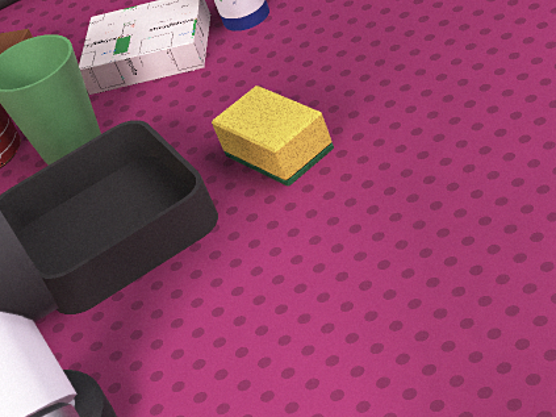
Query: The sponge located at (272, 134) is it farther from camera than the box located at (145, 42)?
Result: no
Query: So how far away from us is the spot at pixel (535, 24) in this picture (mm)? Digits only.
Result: 1146
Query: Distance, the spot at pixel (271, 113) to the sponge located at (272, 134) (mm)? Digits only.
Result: 30
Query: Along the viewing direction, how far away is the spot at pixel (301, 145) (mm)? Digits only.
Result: 1073
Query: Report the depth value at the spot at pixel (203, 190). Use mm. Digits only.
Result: 1054
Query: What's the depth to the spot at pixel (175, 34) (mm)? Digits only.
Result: 1257
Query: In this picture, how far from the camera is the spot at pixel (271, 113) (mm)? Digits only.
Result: 1095
